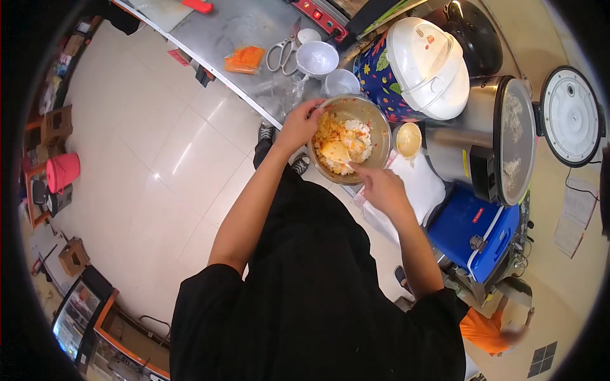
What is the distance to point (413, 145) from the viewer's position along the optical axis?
1.771 feet

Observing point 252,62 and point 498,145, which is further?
point 252,62

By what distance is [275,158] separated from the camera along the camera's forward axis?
1.101ft

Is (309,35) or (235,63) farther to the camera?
(309,35)

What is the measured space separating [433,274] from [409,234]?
0.122m

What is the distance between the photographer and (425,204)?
638mm

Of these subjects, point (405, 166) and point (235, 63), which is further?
point (405, 166)

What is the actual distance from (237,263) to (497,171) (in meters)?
0.585

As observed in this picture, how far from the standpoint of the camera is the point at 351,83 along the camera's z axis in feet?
1.471

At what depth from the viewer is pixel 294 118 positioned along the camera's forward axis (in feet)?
1.175

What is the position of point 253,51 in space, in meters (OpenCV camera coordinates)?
(-0.164, -0.347, 0.376)

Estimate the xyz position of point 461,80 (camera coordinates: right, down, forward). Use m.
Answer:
(0.325, -0.254, 0.306)

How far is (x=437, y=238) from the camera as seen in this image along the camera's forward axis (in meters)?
0.679

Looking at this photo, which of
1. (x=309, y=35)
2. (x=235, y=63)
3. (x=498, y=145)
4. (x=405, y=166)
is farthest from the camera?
(x=405, y=166)

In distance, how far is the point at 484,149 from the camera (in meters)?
0.318

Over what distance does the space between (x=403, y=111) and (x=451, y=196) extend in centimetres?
48.5

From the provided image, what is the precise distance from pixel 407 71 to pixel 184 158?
4.048 meters

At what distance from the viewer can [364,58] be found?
15.14 inches

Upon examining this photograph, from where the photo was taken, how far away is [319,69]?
40.8cm

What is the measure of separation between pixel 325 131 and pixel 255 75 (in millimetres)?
227

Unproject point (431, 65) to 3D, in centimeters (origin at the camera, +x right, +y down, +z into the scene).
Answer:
(22.4, -25.1, 28.3)

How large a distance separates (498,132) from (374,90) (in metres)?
0.315

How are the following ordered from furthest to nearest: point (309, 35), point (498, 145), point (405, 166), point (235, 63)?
point (405, 166) > point (309, 35) > point (235, 63) > point (498, 145)
